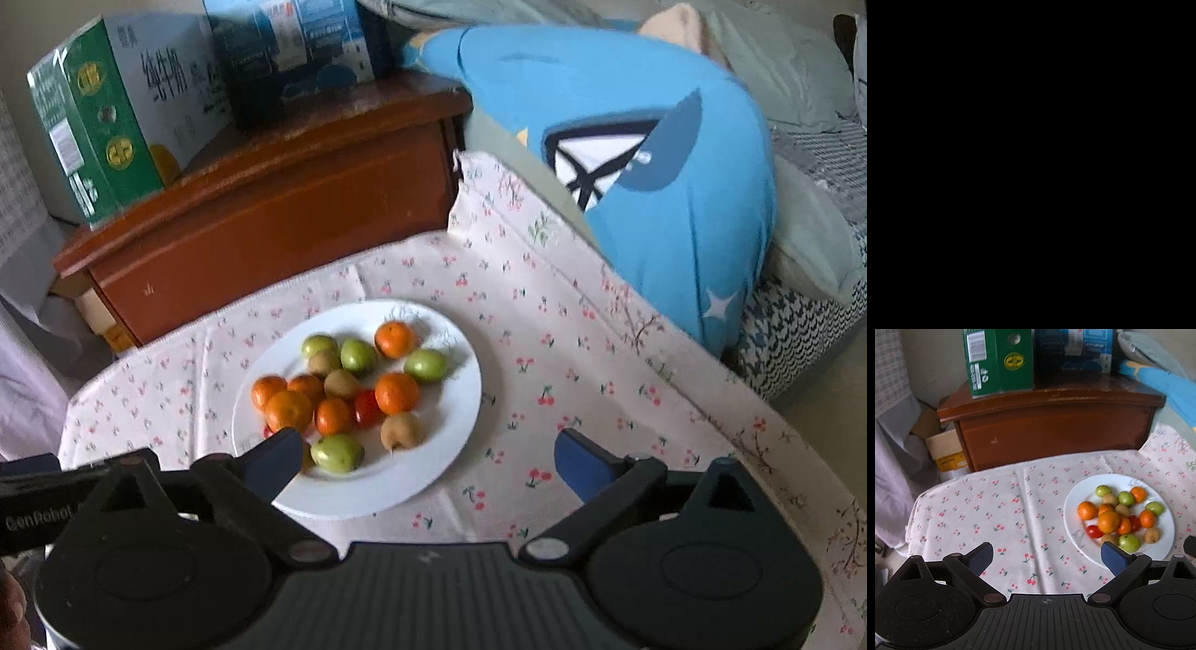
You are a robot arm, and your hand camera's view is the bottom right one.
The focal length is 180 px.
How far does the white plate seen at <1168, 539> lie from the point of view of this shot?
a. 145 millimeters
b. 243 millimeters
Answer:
b. 243 millimeters
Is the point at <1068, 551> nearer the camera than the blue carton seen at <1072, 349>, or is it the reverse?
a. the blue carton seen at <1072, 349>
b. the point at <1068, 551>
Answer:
b. the point at <1068, 551>
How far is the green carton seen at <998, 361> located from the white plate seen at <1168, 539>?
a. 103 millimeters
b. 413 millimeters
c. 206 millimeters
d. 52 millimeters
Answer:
b. 413 millimeters
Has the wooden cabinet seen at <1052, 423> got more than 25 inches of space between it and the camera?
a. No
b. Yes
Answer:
a. No
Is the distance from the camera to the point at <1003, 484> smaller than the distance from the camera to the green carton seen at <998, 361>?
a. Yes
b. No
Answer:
b. No
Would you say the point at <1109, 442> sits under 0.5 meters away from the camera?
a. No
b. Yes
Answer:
b. Yes
